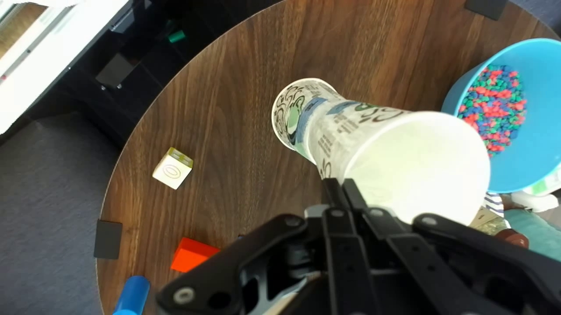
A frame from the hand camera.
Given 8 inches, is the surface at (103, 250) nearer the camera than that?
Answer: nope
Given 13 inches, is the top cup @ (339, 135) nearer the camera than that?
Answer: yep
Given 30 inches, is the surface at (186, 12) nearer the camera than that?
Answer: nope
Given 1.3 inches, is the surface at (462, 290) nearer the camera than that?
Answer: nope
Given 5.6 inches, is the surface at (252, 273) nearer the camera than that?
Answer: yep
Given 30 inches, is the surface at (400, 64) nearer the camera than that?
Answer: yep
